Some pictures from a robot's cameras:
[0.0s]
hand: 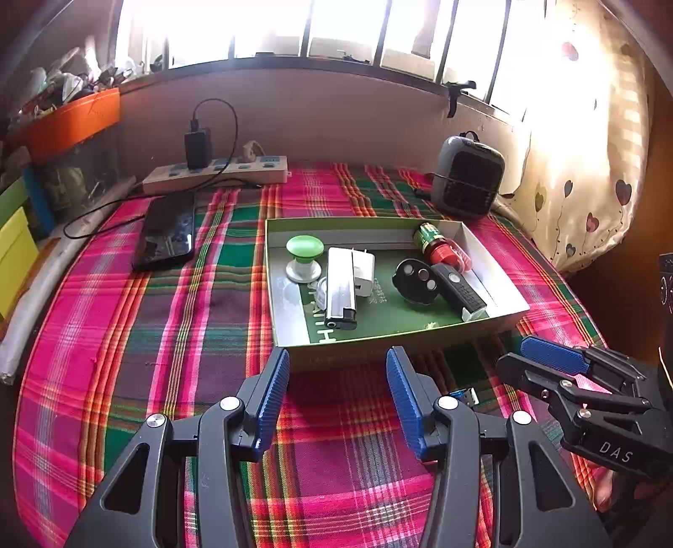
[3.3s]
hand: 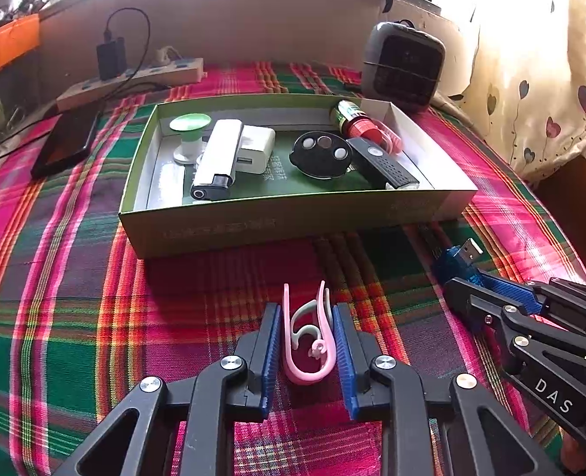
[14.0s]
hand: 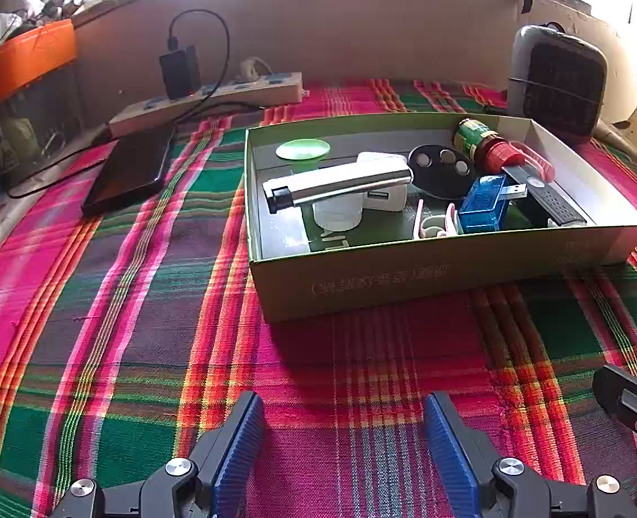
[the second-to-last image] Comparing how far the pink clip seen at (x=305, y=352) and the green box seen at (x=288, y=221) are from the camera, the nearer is the pink clip.
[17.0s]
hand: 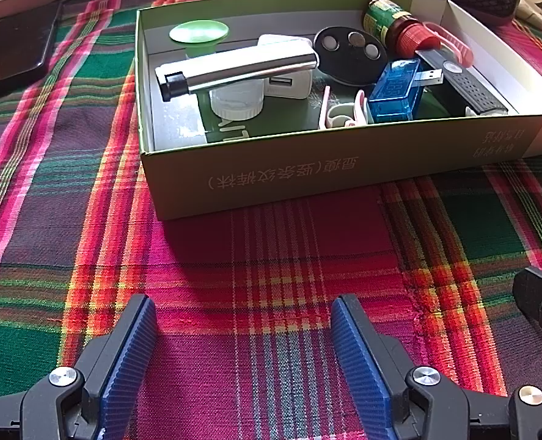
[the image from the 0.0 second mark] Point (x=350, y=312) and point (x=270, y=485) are 0.129 m apart.
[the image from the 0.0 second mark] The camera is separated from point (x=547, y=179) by 0.434 m.
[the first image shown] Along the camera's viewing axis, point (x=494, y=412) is 0.165 m out.
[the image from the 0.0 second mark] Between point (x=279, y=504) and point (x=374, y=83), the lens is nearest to point (x=279, y=504).
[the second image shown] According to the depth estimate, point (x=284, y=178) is 0.196 m from the camera.
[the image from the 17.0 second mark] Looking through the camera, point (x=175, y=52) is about 0.228 m away.
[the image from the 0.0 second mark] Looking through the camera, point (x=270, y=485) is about 0.118 m away.
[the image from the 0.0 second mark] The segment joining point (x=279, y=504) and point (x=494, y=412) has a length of 0.174 m.
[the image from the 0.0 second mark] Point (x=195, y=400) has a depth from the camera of 0.147 m.
